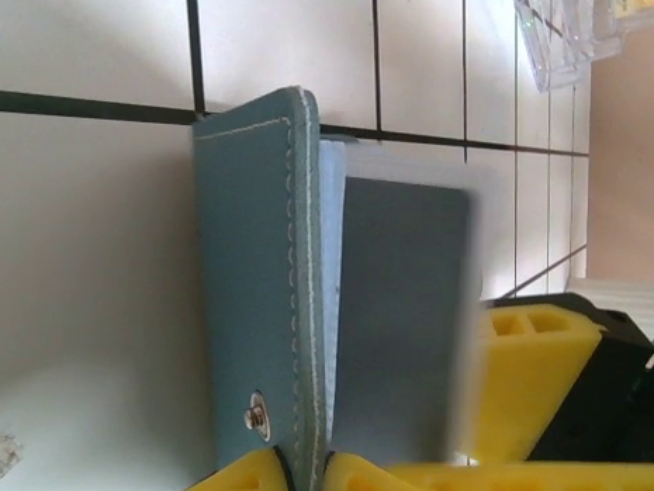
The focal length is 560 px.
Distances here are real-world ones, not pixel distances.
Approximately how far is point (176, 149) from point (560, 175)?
17.90 inches

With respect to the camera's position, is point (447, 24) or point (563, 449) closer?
point (563, 449)

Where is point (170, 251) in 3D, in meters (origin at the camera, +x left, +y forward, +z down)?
(0.040, 0.140, 0.001)

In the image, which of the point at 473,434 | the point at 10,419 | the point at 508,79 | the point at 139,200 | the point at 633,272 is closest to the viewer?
the point at 10,419

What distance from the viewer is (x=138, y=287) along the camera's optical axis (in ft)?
0.430

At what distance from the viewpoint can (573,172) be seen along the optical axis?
0.569 metres

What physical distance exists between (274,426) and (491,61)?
30.9 centimetres

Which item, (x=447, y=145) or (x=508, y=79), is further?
(x=508, y=79)

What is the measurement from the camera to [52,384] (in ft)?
0.369

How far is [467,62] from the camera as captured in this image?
0.314 m

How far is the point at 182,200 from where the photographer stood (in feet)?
0.469

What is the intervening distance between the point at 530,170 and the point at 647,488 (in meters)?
0.355

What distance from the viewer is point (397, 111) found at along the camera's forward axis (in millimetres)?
244

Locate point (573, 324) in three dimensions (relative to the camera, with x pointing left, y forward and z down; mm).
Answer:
(-69, 159, 22)

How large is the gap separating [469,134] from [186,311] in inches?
8.77

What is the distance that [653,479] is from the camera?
0.107 metres

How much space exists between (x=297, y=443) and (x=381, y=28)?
19.1 cm

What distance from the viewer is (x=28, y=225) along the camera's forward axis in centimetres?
10.9

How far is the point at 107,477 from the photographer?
0.124 meters

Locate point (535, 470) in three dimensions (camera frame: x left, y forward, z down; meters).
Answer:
(-0.042, 0.111, 0.045)

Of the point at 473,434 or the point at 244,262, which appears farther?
the point at 473,434

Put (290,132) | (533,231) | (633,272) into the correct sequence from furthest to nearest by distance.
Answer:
1. (633,272)
2. (533,231)
3. (290,132)
